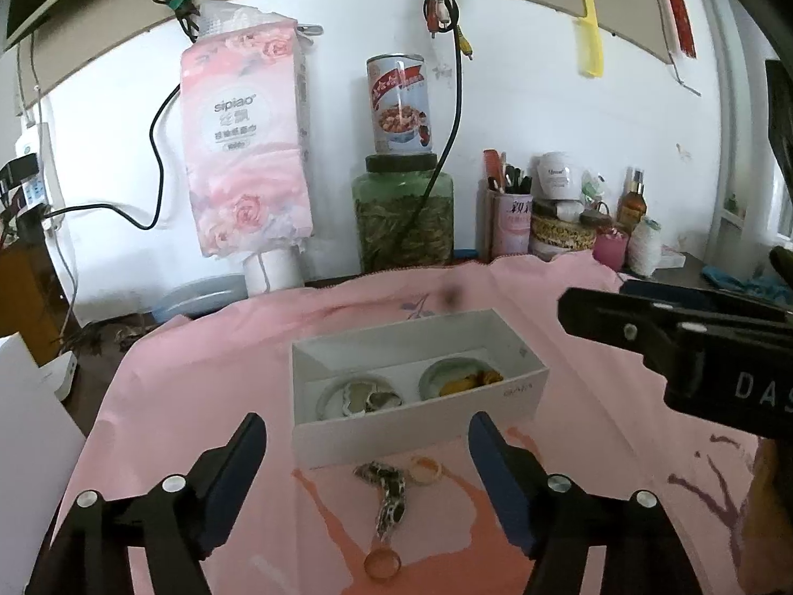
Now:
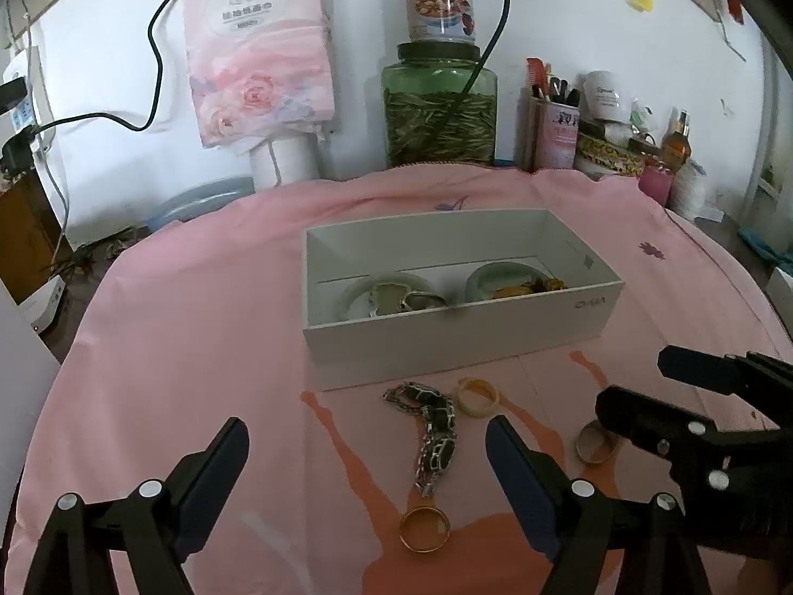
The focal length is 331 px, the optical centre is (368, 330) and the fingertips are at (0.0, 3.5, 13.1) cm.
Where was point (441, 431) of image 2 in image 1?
[394, 496]
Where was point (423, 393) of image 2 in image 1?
[381, 469]
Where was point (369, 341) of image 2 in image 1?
[342, 433]
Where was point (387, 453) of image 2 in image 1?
[356, 512]
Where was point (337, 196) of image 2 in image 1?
[318, 304]
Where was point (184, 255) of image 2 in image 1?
[191, 350]
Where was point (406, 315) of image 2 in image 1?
[369, 415]
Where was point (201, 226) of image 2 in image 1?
[204, 326]
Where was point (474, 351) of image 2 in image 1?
[421, 436]
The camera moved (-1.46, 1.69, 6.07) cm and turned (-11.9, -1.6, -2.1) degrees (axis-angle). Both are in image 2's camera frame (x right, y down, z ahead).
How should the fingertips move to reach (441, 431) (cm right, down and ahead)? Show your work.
Match in image 1: (394, 496)
Lens distortion: large, but it mostly cancels out here
With the camera's turn undone = (394, 496) rotated by (11.9, 1.6, 2.1) degrees = (397, 418)
Shift in x = 397 - 441 = -44 px
Pixels from centre = 397 - 368 = 29 px
Depth = (focal length * move right - pixels from centre * move ahead) / shift = (331 * (-1.46) - 29 * 6.07) / (-44) = (-483.26 - 176.03) / (-44) = -659.29 / (-44) = 15.0 cm
Right of the camera ≈ 3.5 cm
Down from the camera ≈ 4.8 cm
From the fingertips = (right, down, depth) - fingertips = (3.5, 4.8, 15.0) - (0.0, 3.5, 13.1) = (3.5, 1.3, 1.9) cm
Between the fingers? maybe
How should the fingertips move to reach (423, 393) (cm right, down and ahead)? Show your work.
Match in image 1: (381, 469)
Lens distortion: small
With the camera's turn undone = (381, 469) rotated by (11.9, 1.6, 2.1) degrees = (386, 394)
Shift in x = 386 - 423 = -37 px
Pixels from centre = 386 - 368 = 18 px
Depth = (focal length * move right - pixels from centre * move ahead) / shift = (331 * (-1.46) - 18 * 6.07) / (-37) = (-483.26 - 109.26) / (-37) = -592.52 / (-37) = 16.0 cm
Right of the camera = (x - centre x) * depth / focal length = (423 - 368) * 16.0 / 331 = 2.7 cm
Down from the camera = (y - centre y) * depth / focal length = (393 - 330) * 16.0 / 331 = 3.0 cm
From the fingertips = (right, down, depth) - fingertips = (2.7, 3.0, 16.0) - (0.0, 3.5, 13.1) = (2.7, -0.5, 2.9) cm
Between the fingers? no
